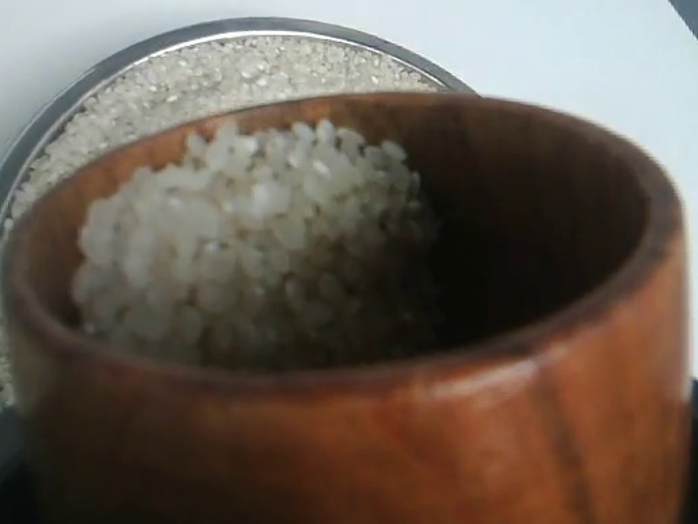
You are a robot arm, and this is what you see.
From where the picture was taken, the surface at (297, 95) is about 257 millimeters away.
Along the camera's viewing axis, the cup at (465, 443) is 57 millimeters out.
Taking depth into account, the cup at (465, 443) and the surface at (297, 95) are 218 millimeters apart.
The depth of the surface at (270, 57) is 266 millimeters.
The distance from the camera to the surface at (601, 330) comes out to 61 millimeters.
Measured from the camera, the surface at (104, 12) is 284 millimeters away.
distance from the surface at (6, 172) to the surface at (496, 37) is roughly 251 millimeters
